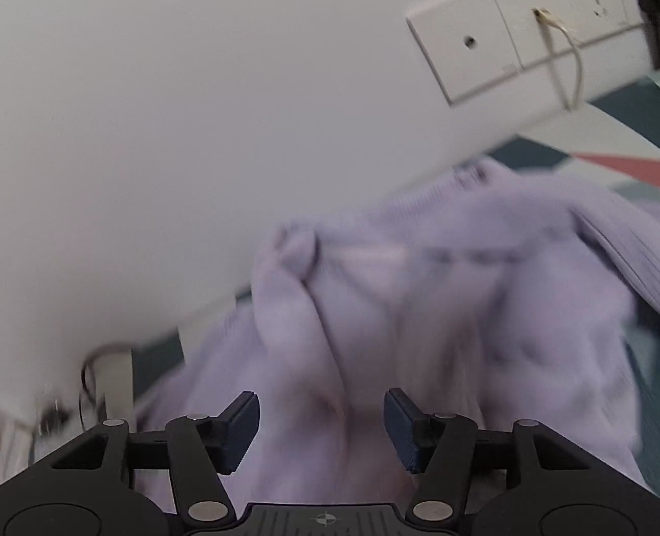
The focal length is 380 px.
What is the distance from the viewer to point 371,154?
1.135ft

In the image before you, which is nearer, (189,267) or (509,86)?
(509,86)

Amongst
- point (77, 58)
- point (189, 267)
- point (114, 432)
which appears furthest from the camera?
point (189, 267)

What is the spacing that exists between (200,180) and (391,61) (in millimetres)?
201

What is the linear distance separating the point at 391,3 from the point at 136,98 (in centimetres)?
22.2

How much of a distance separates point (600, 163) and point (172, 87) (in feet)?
1.206

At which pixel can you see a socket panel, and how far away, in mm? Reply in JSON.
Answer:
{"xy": [519, 34], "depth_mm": 271}

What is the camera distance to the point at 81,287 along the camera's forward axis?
386 millimetres

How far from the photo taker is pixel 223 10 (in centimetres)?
23.7

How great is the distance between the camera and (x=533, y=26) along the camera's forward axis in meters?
0.265

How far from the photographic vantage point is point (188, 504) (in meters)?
0.052

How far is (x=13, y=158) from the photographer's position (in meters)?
0.263

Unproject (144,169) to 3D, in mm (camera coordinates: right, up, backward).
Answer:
(-169, 94, -314)

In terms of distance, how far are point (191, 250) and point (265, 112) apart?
0.166 m

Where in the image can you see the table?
(646,172)

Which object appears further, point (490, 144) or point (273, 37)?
point (490, 144)

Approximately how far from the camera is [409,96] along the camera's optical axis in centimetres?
31.1

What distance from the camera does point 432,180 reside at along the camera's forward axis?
37.2 centimetres

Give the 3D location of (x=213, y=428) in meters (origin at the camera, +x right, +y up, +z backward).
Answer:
(-0.031, -0.043, -0.092)
